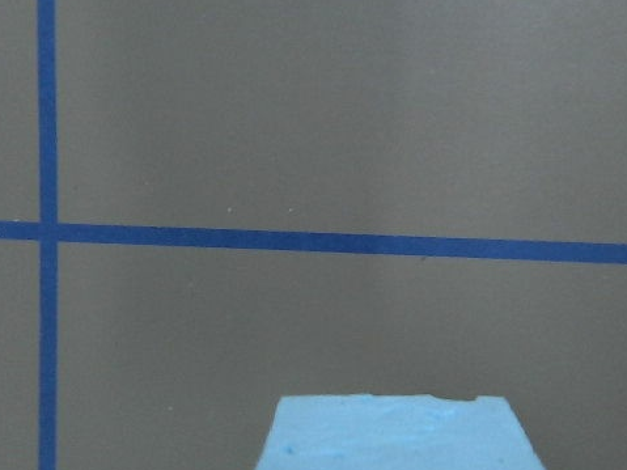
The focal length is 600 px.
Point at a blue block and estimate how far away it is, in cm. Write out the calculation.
Position in the image: (348, 461)
Edges: (259, 462), (539, 462)
Apparent size = 539 - 259 = 280 px
Actual size ≈ 6.0 cm
Depth = focal length · actual size / apparent size = 600 · 6.0 / 280 = 12.9 cm
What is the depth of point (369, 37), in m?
0.303
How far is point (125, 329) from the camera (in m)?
0.320
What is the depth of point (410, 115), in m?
0.303
